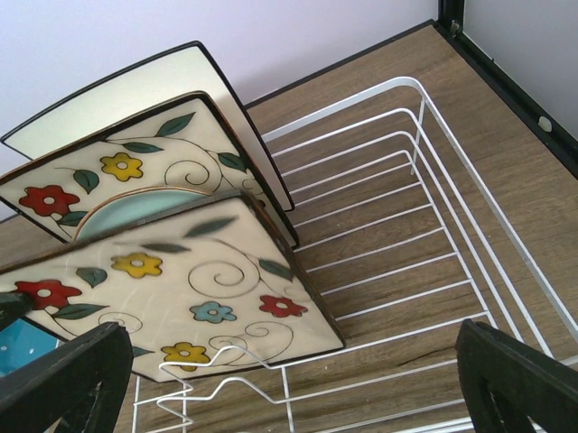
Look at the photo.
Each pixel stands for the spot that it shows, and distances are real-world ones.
The segment joining point (x=42, y=48) and point (x=69, y=117) has a length of 10.9 inches.
In terms of distance to the camera, between point (x=42, y=48) and point (x=336, y=59) the larger belongs to point (x=336, y=59).
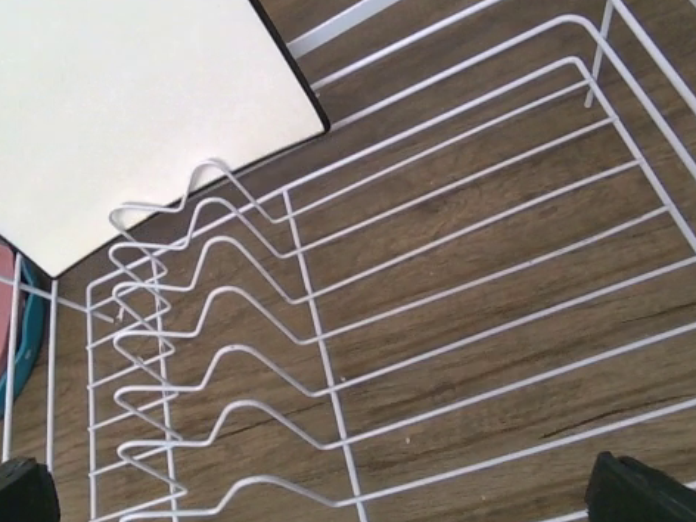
The segment joining point (x=646, y=270) and point (x=621, y=381) has a length of 2.4 inches.
In terms of distance to the camera, between point (x=188, y=457) and point (x=621, y=381) the larger belongs to point (x=188, y=457).
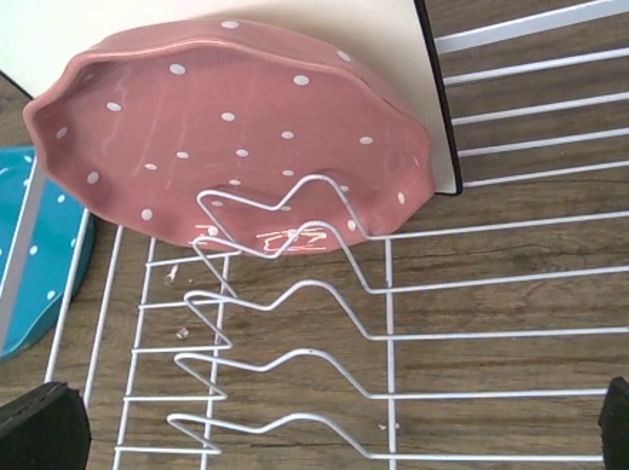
The segment joining point (x=90, y=375) and point (x=317, y=406) has a length of 5.4 inches.
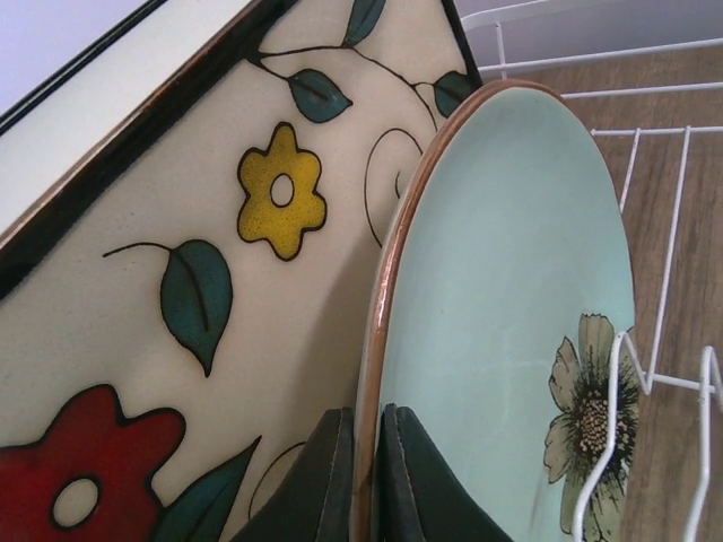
The segment joining point (x=85, y=313) and point (x=543, y=57) has a length of 21.4 inches.
